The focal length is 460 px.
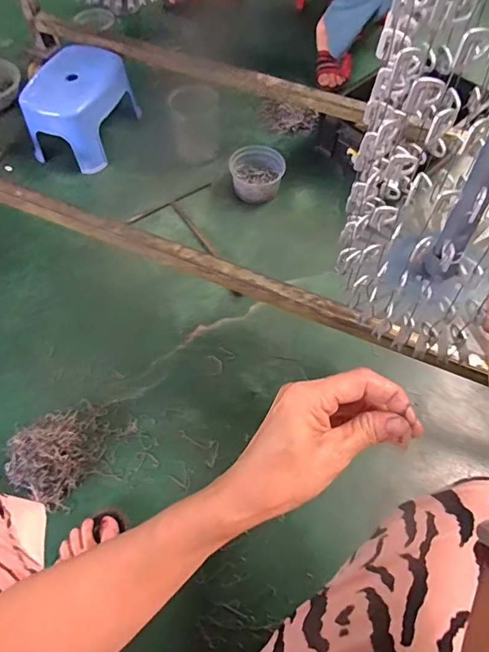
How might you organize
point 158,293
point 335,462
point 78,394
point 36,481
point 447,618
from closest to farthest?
point 335,462
point 447,618
point 36,481
point 78,394
point 158,293

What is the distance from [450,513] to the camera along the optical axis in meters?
0.43

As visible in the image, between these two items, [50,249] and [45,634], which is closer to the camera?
[45,634]

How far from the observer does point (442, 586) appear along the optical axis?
1.262ft

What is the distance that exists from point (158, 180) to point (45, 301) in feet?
1.20

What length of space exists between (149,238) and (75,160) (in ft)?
1.36

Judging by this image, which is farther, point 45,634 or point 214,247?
point 214,247

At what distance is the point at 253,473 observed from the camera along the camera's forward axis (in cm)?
28.0

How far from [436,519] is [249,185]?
732mm

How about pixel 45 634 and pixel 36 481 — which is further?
pixel 36 481

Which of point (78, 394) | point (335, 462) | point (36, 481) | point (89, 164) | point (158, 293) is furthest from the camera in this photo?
point (89, 164)

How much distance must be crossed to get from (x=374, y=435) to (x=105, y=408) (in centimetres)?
57.8

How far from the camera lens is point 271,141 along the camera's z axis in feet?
3.55

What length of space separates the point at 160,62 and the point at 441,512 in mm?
1067

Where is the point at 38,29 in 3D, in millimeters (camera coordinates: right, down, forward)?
(-494, -710, 1079)

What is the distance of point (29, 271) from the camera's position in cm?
89.6

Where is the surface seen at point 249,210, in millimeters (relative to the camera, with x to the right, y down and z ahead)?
(10, -247, 962)

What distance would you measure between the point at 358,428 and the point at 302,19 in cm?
146.4

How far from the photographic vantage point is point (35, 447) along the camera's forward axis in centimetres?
67.9

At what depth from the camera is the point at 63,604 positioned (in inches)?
11.53

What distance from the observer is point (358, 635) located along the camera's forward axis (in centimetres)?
40.4

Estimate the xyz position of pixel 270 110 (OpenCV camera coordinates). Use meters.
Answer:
(0.064, -0.532, 1.107)

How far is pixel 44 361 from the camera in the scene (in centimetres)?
80.2
